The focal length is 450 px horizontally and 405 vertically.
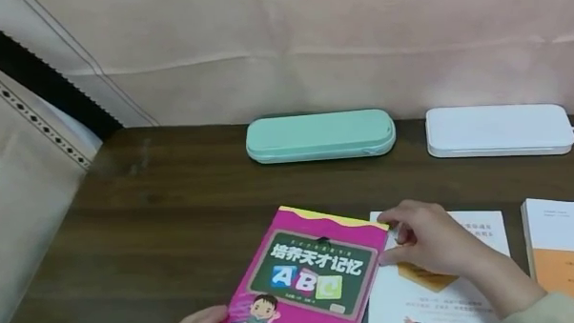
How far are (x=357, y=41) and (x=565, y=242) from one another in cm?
37.5

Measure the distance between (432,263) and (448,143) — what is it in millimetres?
230

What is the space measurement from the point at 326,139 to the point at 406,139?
0.133 meters

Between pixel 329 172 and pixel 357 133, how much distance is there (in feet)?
0.253

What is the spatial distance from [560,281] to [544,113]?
27.6 cm

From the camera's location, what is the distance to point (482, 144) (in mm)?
612

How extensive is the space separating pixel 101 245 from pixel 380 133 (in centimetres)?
41.2

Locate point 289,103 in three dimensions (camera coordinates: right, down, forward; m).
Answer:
(0.005, -0.098, 0.695)

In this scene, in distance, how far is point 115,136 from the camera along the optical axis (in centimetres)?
80.8

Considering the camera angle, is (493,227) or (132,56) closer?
(493,227)

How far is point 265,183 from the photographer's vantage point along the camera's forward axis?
672 millimetres

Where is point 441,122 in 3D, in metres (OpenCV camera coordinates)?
(0.230, -0.065, 0.650)

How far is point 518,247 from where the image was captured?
527mm

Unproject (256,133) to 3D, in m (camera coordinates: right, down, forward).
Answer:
(-0.043, -0.046, 0.683)

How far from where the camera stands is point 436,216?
19.20 inches

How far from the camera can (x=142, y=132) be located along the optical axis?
2.644 feet

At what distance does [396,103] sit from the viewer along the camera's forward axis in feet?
2.185

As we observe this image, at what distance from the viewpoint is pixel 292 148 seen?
65.0 centimetres

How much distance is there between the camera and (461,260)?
0.441m

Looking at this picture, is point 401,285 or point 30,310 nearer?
point 401,285

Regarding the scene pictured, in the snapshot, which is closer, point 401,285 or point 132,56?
point 401,285
